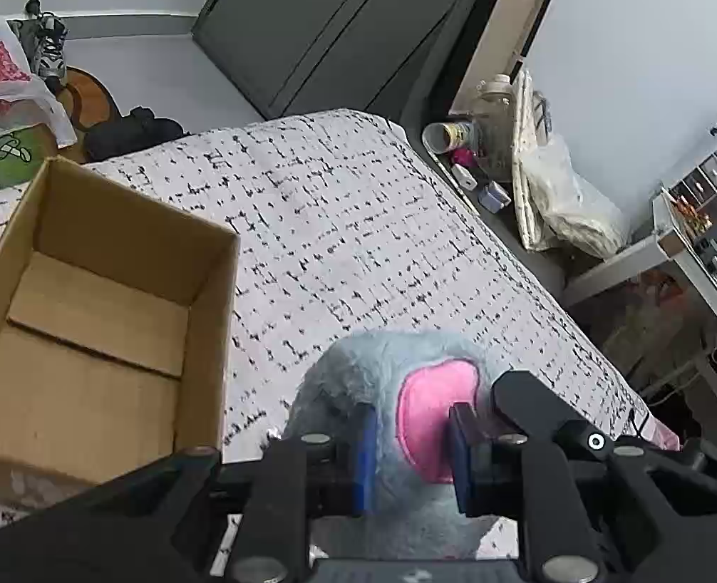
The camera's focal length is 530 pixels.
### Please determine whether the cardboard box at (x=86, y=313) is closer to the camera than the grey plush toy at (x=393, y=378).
Nope

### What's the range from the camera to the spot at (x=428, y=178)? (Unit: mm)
798 millimeters from the camera.

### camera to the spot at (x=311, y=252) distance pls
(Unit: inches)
21.6 inches or so.

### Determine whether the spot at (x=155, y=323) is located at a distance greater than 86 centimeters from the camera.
Nope

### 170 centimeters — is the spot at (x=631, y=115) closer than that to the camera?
Yep

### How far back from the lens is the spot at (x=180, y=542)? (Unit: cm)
Roughly 7.0 centimeters from the viewpoint.

